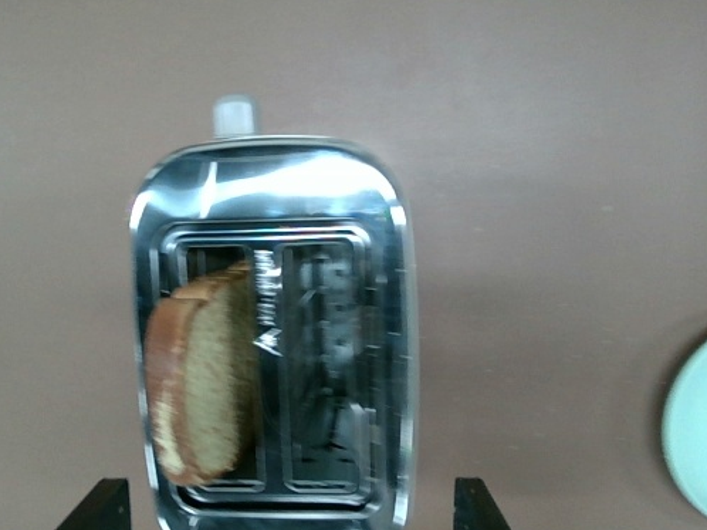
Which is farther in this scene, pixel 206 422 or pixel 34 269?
pixel 34 269

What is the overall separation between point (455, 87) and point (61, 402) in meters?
0.450

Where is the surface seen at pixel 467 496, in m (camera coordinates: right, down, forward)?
(0.029, 0.059, 0.139)

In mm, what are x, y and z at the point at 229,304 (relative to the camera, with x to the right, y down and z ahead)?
(-69, 22, 302)

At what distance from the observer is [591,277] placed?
46.8 cm

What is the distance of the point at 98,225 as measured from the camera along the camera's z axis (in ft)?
1.564

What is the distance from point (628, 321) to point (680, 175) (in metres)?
0.125

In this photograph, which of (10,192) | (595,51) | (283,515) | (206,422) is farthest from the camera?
(10,192)

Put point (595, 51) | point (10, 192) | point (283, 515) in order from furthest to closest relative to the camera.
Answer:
point (10, 192) > point (595, 51) > point (283, 515)

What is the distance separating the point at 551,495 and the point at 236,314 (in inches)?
13.83

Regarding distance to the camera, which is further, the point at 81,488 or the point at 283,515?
the point at 81,488

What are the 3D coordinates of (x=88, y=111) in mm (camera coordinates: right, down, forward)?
(-229, -132, 467)

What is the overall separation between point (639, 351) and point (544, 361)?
0.260 ft

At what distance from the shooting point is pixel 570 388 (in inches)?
18.86

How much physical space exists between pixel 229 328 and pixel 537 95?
315 millimetres

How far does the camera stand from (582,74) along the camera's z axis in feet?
1.477

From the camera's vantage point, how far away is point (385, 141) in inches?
18.16

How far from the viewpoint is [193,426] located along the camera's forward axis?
0.859 feet

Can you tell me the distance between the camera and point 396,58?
45.4 cm

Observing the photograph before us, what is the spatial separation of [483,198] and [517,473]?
246 mm

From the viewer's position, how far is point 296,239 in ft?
0.940

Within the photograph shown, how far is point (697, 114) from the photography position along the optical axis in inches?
17.74

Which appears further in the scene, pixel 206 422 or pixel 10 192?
pixel 10 192
